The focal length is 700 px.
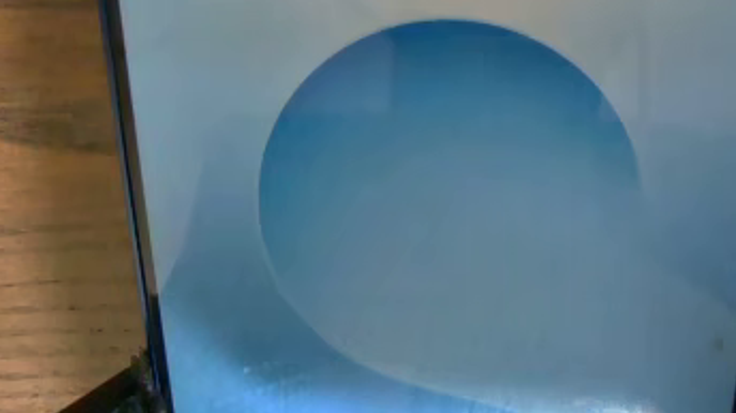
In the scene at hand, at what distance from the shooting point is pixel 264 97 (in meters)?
0.078

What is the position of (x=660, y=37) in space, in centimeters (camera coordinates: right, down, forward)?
(3.1, -1.8, 7.0)

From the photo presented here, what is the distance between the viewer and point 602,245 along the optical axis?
7.9 centimetres

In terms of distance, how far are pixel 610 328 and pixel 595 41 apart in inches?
1.36

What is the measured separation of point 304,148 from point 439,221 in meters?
0.017

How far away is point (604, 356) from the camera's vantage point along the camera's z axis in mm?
83

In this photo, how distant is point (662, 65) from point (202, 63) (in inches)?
1.95

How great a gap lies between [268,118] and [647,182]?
43mm

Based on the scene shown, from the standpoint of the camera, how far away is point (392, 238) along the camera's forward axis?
8.2 centimetres

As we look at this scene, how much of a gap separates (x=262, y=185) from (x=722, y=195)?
52 millimetres

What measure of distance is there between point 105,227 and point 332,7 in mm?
44

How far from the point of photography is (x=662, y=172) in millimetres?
75

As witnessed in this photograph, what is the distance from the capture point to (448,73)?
0.243ft

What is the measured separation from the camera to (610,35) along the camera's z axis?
7.0cm

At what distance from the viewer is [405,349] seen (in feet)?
0.284

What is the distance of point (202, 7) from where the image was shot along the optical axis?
0.246 feet

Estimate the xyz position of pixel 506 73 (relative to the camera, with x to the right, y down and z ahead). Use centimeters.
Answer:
(1.5, -1.4, 7.3)

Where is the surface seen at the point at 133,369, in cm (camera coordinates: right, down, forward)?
(-3.1, 2.2, 9.9)

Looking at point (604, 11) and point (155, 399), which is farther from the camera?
point (155, 399)

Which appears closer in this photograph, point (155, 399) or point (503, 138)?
point (503, 138)
